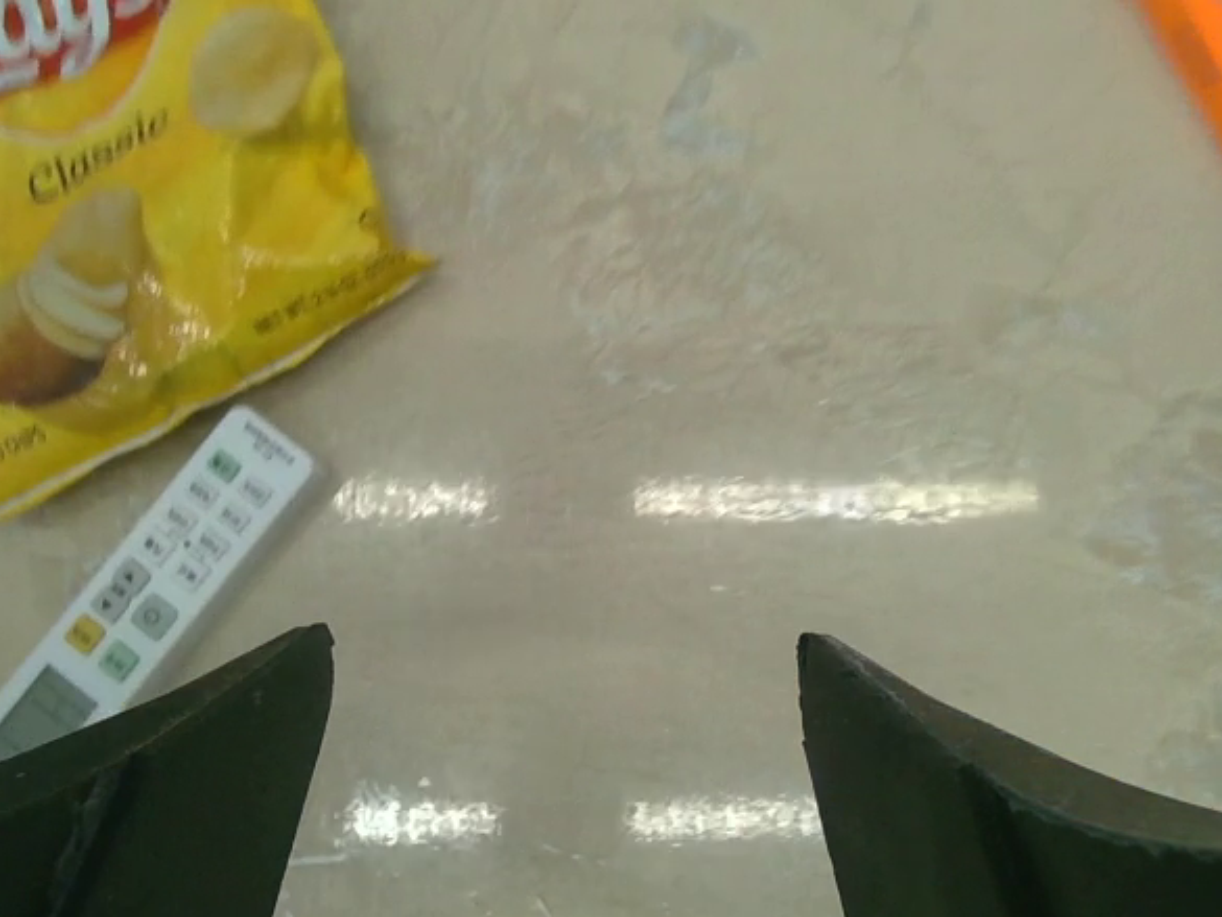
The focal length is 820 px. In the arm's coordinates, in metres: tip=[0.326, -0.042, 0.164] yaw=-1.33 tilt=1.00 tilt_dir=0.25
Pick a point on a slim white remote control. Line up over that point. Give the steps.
Slim white remote control: pixel (141, 610)
Where the gripper would land: (576, 641)
Offset right in the image ≈ -0.141 m
Offset up in the image ≈ 0.008 m
Image right, in the arm's axes = (cos(yaw), sin(yaw)) = (cos(-1.33), sin(-1.33)) = (0.238, -0.971)
Image up, in the arm's axes = (-sin(yaw), cos(yaw)) = (0.971, 0.238)
Move = offset right · image right + offset up · image up = -0.141 · (0.238, -0.971) + 0.008 · (0.971, 0.238) = (-0.026, 0.139) m
New position = tip + move = (0.326, -0.042) + (-0.026, 0.139) = (0.300, 0.097) m
Distance to move = √((-0.026)² + 0.139²) = 0.141 m
Lined up already (within 0.02 m)? 0.141 ≥ 0.02, so no
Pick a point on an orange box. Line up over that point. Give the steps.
Orange box: pixel (1212, 36)
Where the gripper would land: (576, 641)
Offset right in the image ≈ 0.226 m
Offset up in the image ≈ 0.215 m
Image right, in the arm's axes = (cos(yaw), sin(yaw)) = (cos(-1.33), sin(-1.33)) = (0.238, -0.971)
Image up, in the arm's axes = (-sin(yaw), cos(yaw)) = (0.971, 0.238)
Move = offset right · image right + offset up · image up = 0.226 · (0.238, -0.971) + 0.215 · (0.971, 0.238) = (0.263, -0.168) m
New position = tip + move = (0.326, -0.042) + (0.263, -0.168) = (0.589, -0.210) m
Distance to move = √(0.263² + (-0.168)²) = 0.312 m
Lined up already (within 0.02 m)? 0.312 ≥ 0.02, so no
